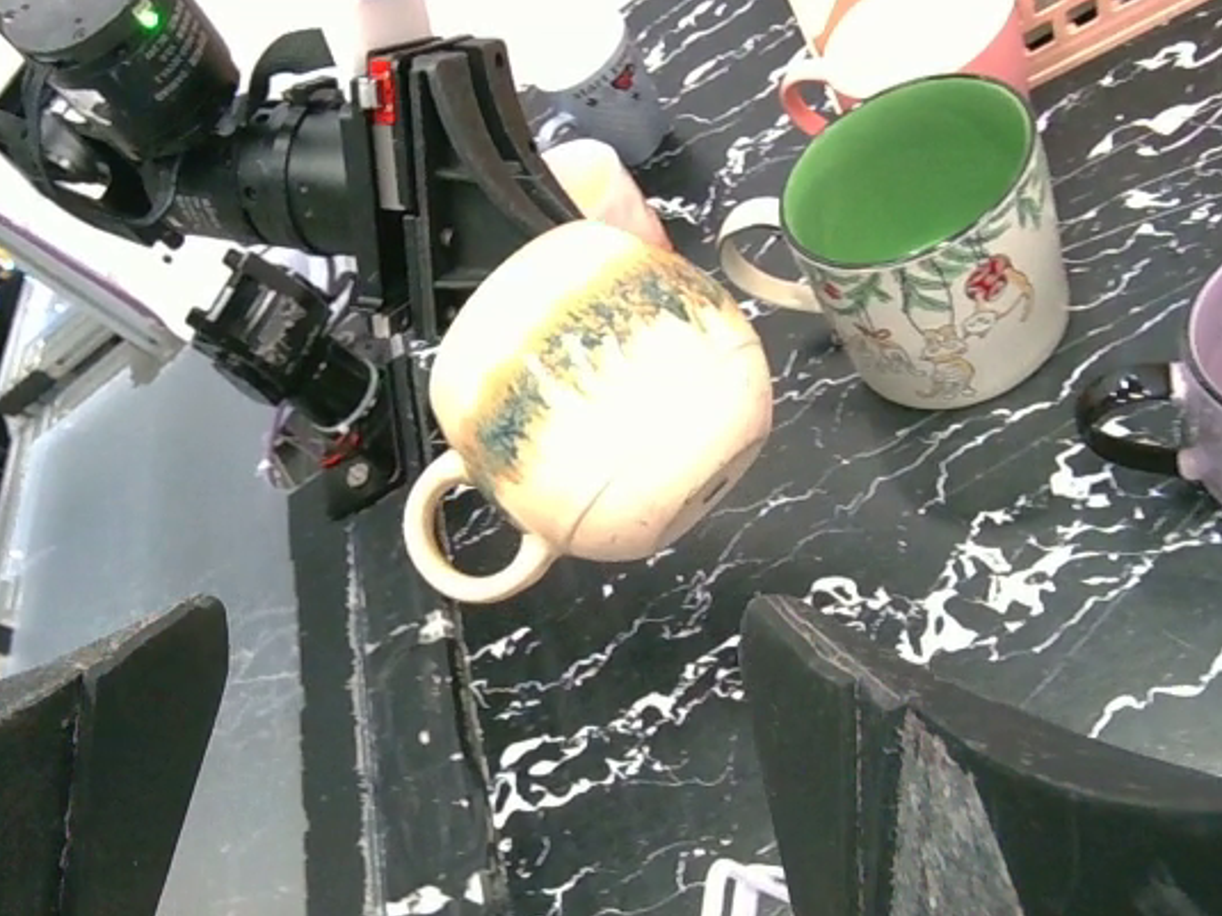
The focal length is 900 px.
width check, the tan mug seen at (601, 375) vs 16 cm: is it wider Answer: No
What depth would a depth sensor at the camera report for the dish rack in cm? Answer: 46.0
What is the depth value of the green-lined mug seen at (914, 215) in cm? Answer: 42.9
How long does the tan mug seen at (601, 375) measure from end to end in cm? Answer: 13.7
